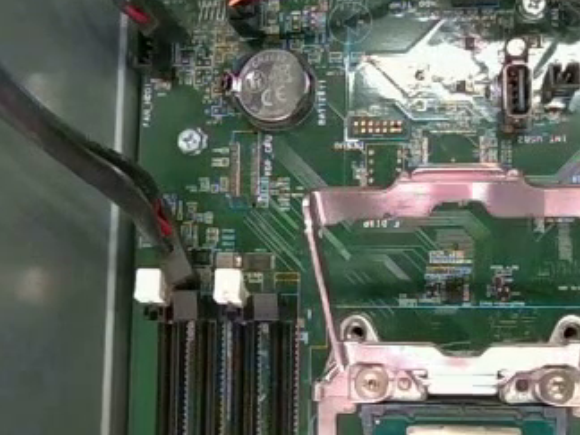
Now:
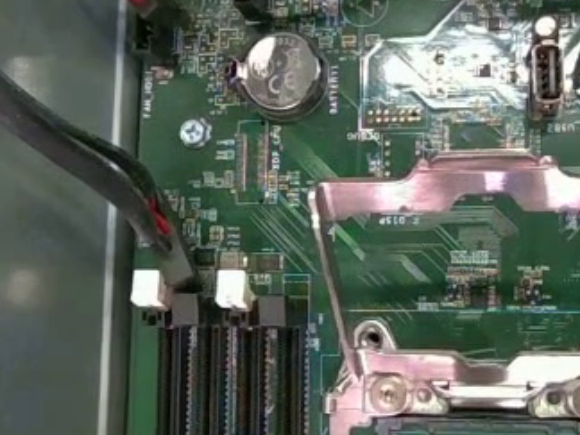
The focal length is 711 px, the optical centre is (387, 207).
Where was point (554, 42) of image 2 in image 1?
[523, 61]
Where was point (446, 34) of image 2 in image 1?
[425, 52]
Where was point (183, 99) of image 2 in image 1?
[181, 109]
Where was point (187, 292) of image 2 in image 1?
[186, 290]
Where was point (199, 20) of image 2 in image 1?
[196, 36]
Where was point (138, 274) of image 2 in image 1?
[141, 273]
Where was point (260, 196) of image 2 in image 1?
[253, 200]
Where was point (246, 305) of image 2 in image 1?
[241, 301]
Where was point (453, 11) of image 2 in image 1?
[432, 31]
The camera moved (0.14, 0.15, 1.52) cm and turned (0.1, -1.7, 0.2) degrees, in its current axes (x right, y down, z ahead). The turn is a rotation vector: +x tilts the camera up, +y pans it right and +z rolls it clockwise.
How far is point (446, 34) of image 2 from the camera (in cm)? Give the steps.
In image 1: (425, 52)
Lens distortion: small
Corrected for the turn = (425, 52) rotated by (-0.1, 1.7, -0.2) degrees = (446, 53)
Shift in y = 53 − 34 = 19 px
Pixels from centre = 53 − 207 = -154 px
Depth = (focal length × move down − pixels from centre × move ahead) / shift = (711 × 0.15 − (-154) × 1.52) / 19 = (106.65 − (-234.08)) / 19 = 340.73 / 19 = 17.9 cm
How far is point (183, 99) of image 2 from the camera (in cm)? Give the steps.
In image 1: (181, 109)
Lens distortion: small
Corrected for the turn = (181, 109) rotated by (-0.1, 1.7, -0.2) degrees = (203, 112)
Shift in x = 203 − 183 = 20 px
Pixels from centre = 203 − 387 = -184 px
Depth = (focal length × move right − pixels from centre × move ahead) / shift = (711 × 0.14 − (-184) × 1.52) / 20 = (99.54 − (-279.68)) / 20 = 379.22 / 20 = 19.0 cm
